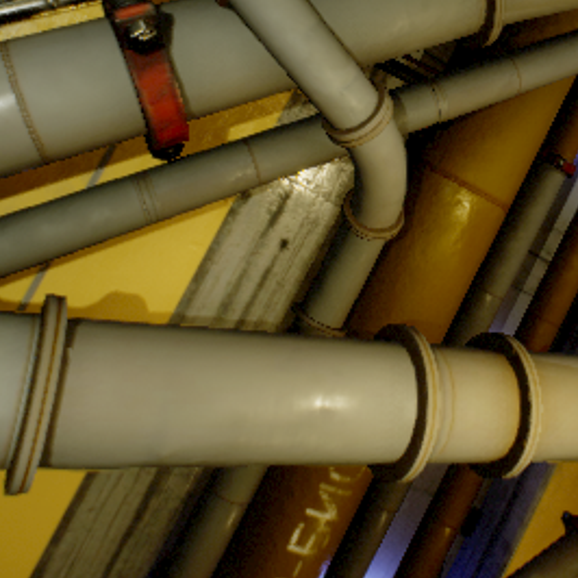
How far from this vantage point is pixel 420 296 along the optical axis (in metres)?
3.96

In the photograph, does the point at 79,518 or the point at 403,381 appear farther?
the point at 79,518

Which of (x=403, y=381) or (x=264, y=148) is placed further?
(x=264, y=148)

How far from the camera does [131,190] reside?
10.5 feet

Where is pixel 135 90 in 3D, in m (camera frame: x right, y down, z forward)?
(-0.57, -0.76, 2.65)

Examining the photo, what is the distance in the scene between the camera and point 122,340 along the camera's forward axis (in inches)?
106

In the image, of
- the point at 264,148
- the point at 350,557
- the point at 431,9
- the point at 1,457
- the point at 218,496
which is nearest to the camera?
the point at 1,457

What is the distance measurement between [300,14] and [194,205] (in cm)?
108

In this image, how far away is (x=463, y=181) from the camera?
3804 millimetres

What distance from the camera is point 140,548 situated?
4278 mm

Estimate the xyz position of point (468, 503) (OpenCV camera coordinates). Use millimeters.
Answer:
(1236, 1386, 4975)

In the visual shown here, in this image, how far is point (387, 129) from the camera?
9.55ft

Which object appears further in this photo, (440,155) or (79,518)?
(79,518)

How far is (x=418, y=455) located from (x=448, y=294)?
4.16 ft

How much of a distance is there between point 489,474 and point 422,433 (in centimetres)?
63

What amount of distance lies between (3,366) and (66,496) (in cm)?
173

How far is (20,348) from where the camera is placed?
2.54 m

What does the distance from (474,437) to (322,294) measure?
1097mm

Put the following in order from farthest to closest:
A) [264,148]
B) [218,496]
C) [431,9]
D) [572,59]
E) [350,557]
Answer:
[350,557], [218,496], [572,59], [264,148], [431,9]

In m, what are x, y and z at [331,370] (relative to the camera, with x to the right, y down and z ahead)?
(0.19, 0.30, 2.90)

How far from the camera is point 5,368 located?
2.50 meters

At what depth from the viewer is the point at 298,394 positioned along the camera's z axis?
9.26 feet

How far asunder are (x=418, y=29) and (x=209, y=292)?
177cm
